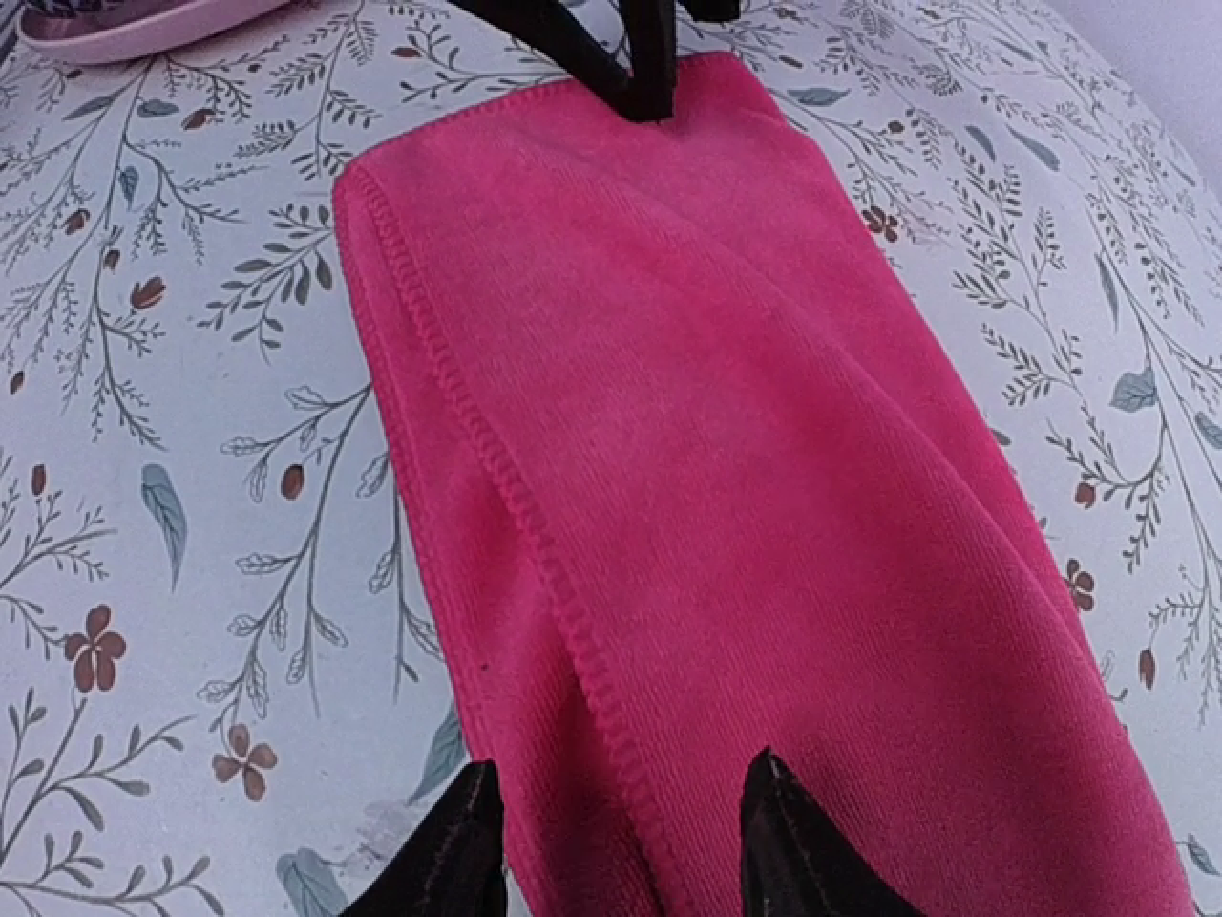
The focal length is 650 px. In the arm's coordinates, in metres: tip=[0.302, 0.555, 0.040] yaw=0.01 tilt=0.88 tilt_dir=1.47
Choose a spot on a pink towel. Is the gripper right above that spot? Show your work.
Pink towel: at (722, 524)
Where the gripper would land: (608, 778)
Error right in the picture ≈ 0.023 m
Error up in the picture ≈ 0.050 m
Picture right, in the arm's axes = (cos(yaw), sin(yaw)) = (cos(0.01), sin(0.01)) = (1.000, 0.010)
Picture up, in the arm's axes = (-sin(yaw), cos(yaw)) = (-0.010, 1.000)
Move = error right × picture right + error up × picture up = 0.023 × (1.000, 0.010) + 0.050 × (-0.010, 1.000) = (0.022, 0.050) m
New position = tip + move = (0.302, 0.555) + (0.022, 0.050) = (0.324, 0.605) m
Distance to move = √(0.022² + 0.050²) = 0.055 m
Lined up (within 0.02 m)? 0.055 ≥ 0.02, so no
